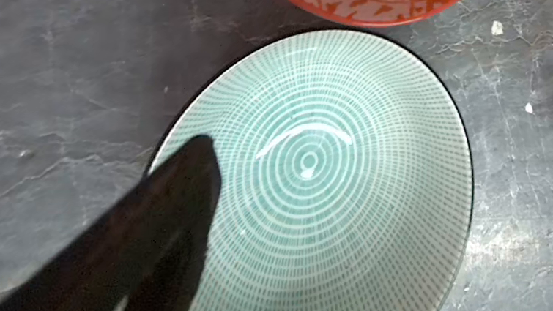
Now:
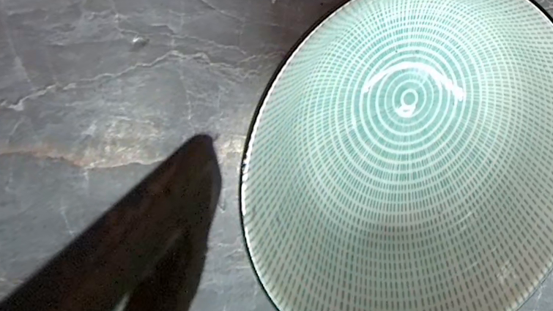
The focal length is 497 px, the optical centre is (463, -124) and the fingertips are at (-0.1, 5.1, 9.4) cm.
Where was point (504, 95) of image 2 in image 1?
[399, 140]
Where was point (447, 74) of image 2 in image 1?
[344, 130]
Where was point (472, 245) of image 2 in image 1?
[378, 291]
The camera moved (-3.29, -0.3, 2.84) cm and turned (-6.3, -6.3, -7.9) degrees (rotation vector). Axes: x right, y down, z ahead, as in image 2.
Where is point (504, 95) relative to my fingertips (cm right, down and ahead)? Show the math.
Match in image 1: (399, 140)
Lens distortion: small
Without the rotation = (399, 140) rotated by (6.3, 6.3, 7.9) degrees = (426, 64)
Disparity in x = 426 − 504 = -78 px
Pixels from centre = 426 − 463 = -37 px
Depth = (focal length × move right − pixels from centre × move ahead) / disparity = (497 × (-3.29) − (-37) × 2.84) / (-78) = (-1635.13 − (-105.08)) / (-78) = -1530.05 / (-78) = 19.6 cm
Right of the camera ≈ 1.6 cm
Down from the camera ≈ 8.1 cm
Offset = (right, down, depth) − fingertips = (1.6, 8.1, 19.6) − (-0.1, 5.1, 9.4) = (1.7, 3.0, 10.2) cm
Between the fingers? no
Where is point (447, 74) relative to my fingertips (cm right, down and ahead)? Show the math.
Match in image 1: (344, 130)
Lens distortion: small
Without the rotation = (344, 130) rotated by (6.3, 6.3, 7.9) degrees = (377, 46)
Disparity in x = 377 − 447 = -70 px
Pixels from centre = 377 − 463 = -86 px
Depth = (focal length × move right − pixels from centre × move ahead) / disparity = (497 × (-3.29) − (-86) × 2.84) / (-70) = (-1635.13 − (-244.24)) / (-70) = -1390.89 / (-70) = 19.9 cm
Right of the camera ≈ -0.7 cm
Down from the camera ≈ 7.4 cm
Offset = (right, down, depth) − fingertips = (-0.7, 7.4, 19.9) − (-0.1, 5.1, 9.4) = (-0.6, 2.3, 10.5) cm
Between the fingers? no
